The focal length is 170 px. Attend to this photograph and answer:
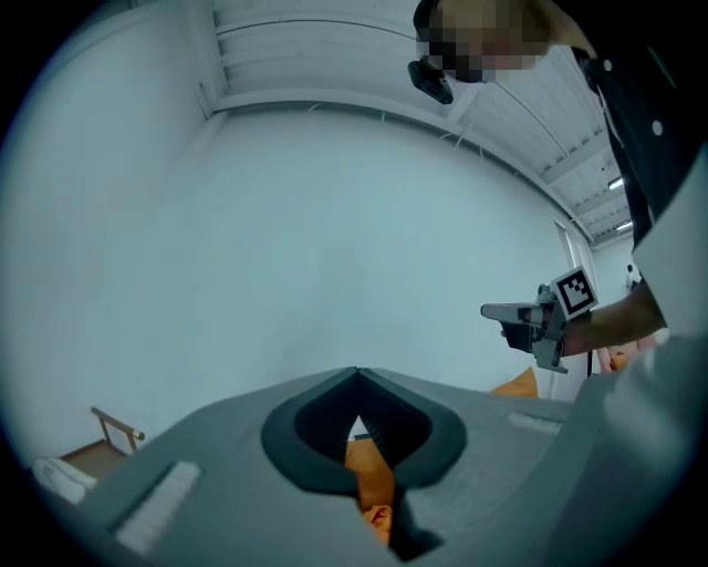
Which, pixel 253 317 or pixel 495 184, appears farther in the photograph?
pixel 495 184

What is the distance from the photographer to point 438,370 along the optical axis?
68.6 cm

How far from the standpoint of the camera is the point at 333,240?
722 millimetres

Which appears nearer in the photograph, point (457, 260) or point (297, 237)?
point (297, 237)

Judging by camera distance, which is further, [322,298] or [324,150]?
[324,150]

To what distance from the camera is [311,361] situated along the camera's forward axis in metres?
0.61

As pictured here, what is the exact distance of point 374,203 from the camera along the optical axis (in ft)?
2.64

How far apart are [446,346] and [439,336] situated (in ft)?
0.21

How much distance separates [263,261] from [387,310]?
56.4 cm

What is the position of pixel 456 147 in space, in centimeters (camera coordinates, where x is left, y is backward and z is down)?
(-91.2, -111.3, -123.1)

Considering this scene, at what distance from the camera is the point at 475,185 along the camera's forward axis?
1.03 meters

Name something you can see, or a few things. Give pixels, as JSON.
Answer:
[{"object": "cloth", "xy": [368, 478]}]

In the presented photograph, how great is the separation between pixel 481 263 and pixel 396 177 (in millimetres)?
726

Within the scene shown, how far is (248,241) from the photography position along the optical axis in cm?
64.6

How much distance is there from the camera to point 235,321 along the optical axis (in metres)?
0.58

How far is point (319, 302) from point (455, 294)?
2.207 ft

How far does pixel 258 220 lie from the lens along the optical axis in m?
0.67

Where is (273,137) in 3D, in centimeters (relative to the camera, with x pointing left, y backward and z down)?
(51.1, -79.1, -92.8)
